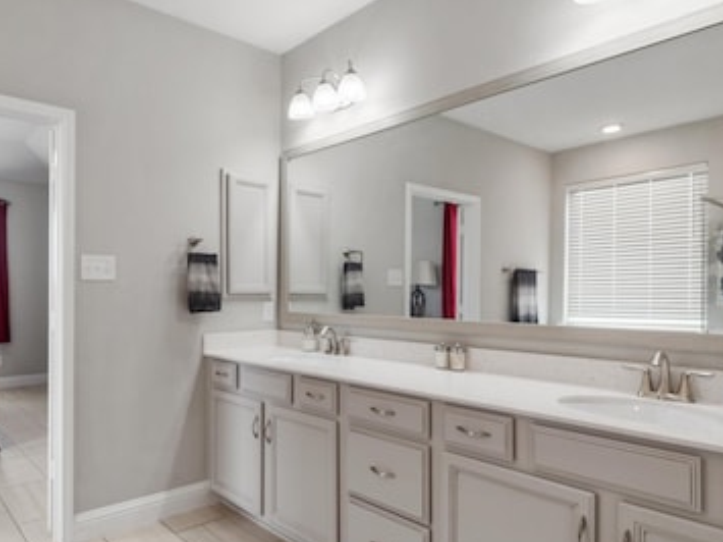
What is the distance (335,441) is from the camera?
2130 mm

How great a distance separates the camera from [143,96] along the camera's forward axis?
8.63 ft

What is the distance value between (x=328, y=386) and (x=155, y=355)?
3.50ft

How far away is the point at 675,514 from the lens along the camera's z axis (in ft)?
4.47

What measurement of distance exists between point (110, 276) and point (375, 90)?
1.64 m

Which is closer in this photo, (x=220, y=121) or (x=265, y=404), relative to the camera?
(x=265, y=404)

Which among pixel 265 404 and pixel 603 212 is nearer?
pixel 603 212

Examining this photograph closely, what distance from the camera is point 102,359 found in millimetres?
2438

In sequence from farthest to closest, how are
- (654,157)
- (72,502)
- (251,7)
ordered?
1. (251,7)
2. (72,502)
3. (654,157)

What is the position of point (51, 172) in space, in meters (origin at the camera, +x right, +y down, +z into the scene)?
(-1.53, -0.49, 2.39)

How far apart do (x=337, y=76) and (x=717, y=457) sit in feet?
7.91

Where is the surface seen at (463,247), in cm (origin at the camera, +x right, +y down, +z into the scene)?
(42, -10, 241)

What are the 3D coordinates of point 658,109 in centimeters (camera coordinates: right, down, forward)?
(96, -53, 193)

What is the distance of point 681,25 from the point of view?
6.14ft

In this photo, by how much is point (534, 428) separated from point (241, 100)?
241cm

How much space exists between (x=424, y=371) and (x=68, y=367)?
1643mm

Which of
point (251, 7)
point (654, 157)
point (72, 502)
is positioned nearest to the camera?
point (654, 157)

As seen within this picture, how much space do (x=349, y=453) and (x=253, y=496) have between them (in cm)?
74

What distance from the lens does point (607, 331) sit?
6.51ft

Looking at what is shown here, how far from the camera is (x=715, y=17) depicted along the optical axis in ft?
5.94

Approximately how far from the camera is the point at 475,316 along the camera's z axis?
92.3 inches

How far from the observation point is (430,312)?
2.54m

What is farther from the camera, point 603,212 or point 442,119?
point 442,119
